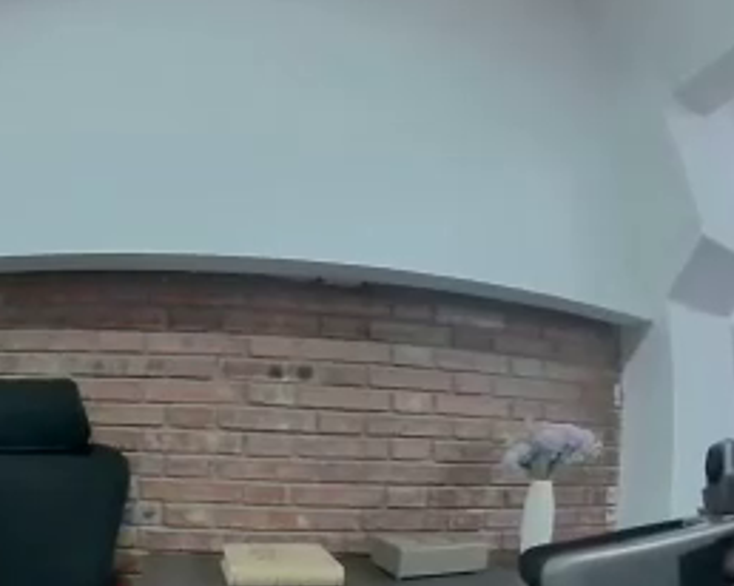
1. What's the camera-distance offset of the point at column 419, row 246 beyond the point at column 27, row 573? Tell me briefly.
57.3 cm.
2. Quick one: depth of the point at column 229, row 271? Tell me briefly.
About 96.9 cm from the camera.
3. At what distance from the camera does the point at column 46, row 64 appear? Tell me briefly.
Somewhere near 90.4 cm.
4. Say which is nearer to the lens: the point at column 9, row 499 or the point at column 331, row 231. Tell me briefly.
It's the point at column 9, row 499.
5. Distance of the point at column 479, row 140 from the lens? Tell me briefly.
Somewhere near 126.6 cm.
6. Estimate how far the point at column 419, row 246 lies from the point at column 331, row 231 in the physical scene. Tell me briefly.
21.1 cm
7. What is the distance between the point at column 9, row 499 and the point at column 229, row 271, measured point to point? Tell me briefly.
70.1 cm or so.
